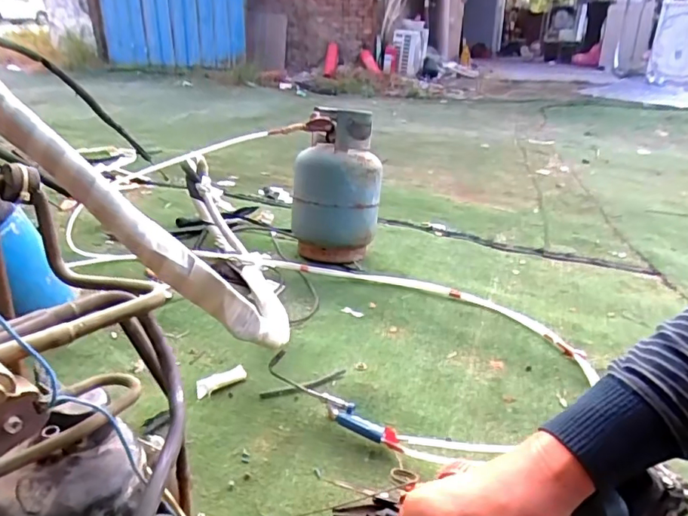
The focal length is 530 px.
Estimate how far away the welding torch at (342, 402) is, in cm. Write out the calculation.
Endpoints: (272, 358), (402, 452)
Actual size ≈ 27.3 cm
Apparent size = √((402 − 272)² + (452 − 358)²) = 160 px
Distance from the camera = focal length × actual size / apparent size = 530 × 27.3 / 160 = 90.4 cm
